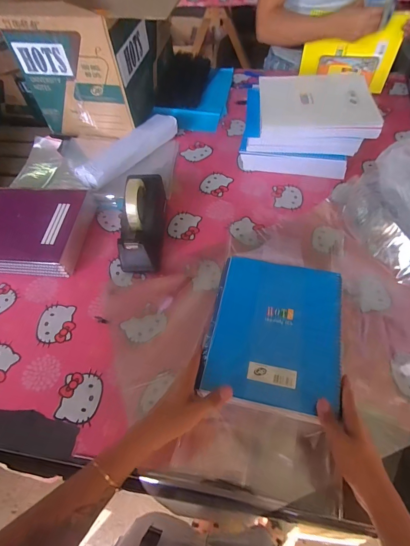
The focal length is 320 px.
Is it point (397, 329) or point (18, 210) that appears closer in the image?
point (397, 329)

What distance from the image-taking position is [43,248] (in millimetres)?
674

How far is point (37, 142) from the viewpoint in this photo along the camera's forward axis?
933 millimetres

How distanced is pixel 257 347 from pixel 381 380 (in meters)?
0.217

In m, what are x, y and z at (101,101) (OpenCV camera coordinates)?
(-0.277, -0.461, 0.853)

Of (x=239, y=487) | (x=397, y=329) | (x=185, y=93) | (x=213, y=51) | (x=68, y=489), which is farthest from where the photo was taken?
(x=213, y=51)

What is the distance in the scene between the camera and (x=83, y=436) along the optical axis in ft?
1.638

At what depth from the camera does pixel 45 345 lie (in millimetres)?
591

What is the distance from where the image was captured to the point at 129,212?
62.4 cm

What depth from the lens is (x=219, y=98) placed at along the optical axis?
1034 millimetres

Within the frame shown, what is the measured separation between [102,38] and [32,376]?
0.732 m

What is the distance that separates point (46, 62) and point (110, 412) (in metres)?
0.848

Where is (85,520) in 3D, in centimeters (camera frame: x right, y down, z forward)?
(-13.3, 27.7, 35.5)

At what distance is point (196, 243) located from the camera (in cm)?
70.7

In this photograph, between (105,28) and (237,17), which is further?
(237,17)

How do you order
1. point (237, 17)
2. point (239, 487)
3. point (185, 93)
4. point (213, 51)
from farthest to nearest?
point (213, 51), point (237, 17), point (185, 93), point (239, 487)

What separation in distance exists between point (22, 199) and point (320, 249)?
2.220ft

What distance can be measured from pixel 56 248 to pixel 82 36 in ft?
1.603

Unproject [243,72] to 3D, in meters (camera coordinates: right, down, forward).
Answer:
(0.139, -0.717, 1.136)

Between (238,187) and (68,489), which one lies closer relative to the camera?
(68,489)

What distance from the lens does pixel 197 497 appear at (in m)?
0.518

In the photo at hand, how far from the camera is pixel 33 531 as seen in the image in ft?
1.072

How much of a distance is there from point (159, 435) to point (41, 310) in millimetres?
378
